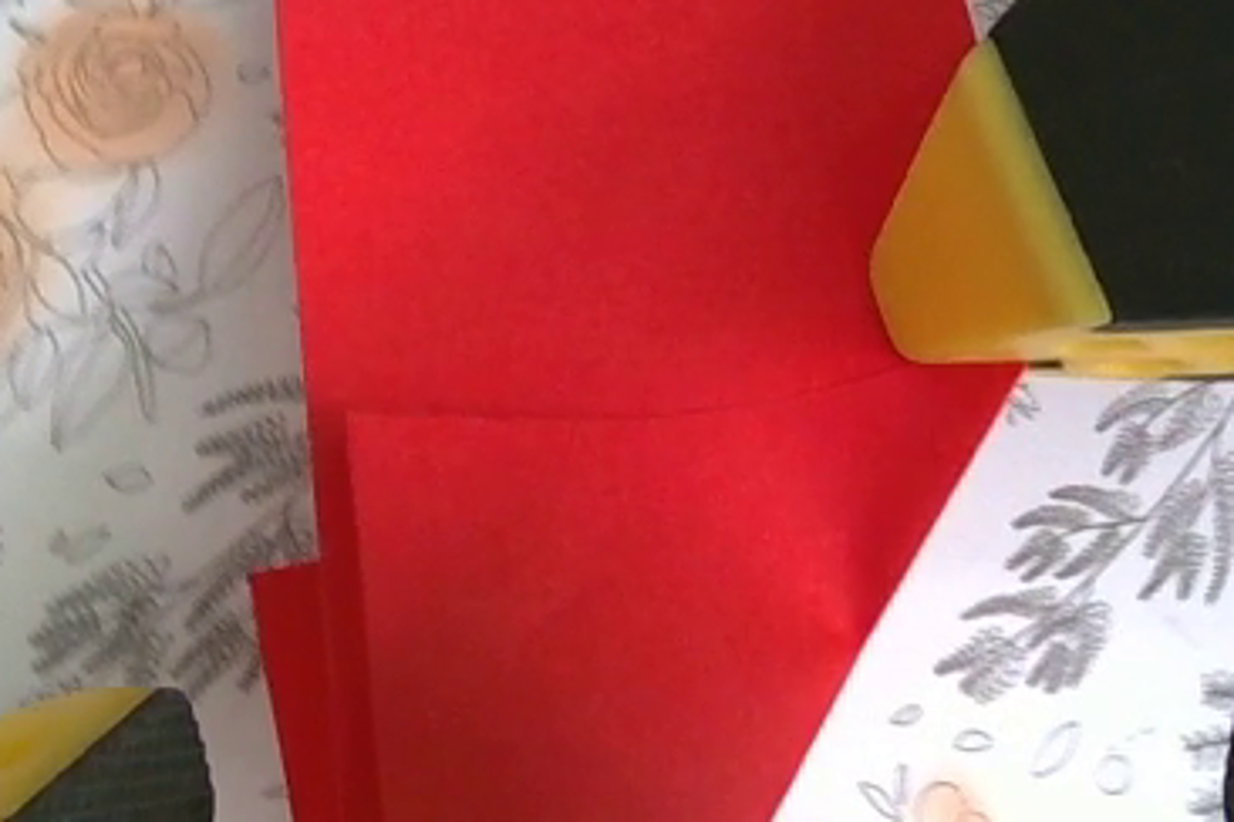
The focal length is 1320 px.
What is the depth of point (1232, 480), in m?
0.24
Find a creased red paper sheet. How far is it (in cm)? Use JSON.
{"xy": [622, 52], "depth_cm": 20.2}
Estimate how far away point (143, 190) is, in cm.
19.7
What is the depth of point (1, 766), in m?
0.08
